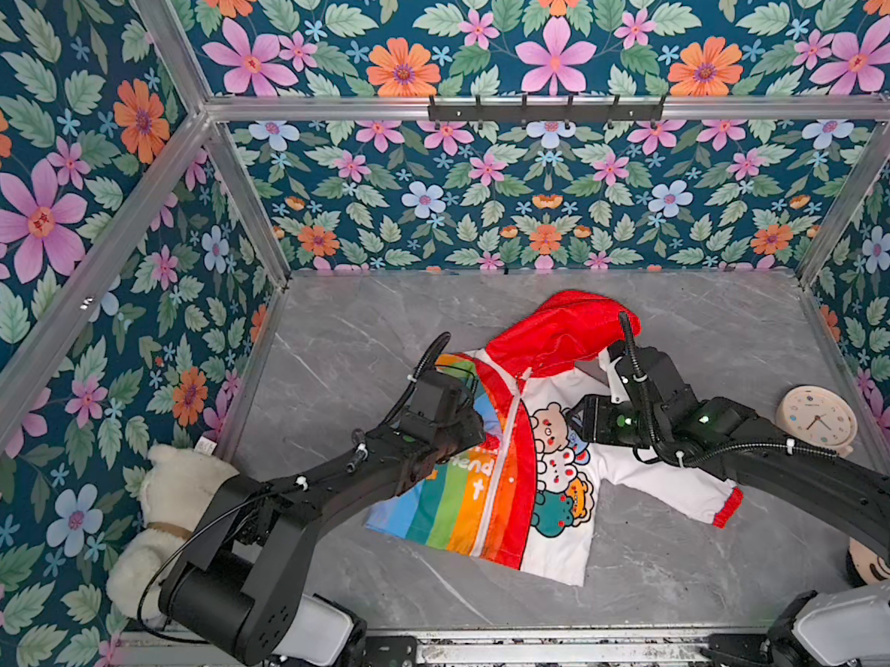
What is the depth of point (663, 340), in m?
1.113
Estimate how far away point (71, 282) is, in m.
0.681
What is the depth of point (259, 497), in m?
0.488
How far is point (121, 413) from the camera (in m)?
0.794
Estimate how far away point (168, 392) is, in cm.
89.9
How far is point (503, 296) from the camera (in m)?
1.204
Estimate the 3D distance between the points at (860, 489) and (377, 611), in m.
0.659
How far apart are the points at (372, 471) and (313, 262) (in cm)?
79.0
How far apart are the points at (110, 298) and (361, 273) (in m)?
0.543
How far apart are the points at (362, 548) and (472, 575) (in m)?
0.180
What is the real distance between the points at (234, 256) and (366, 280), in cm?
26.5
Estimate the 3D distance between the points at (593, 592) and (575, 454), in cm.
20.6
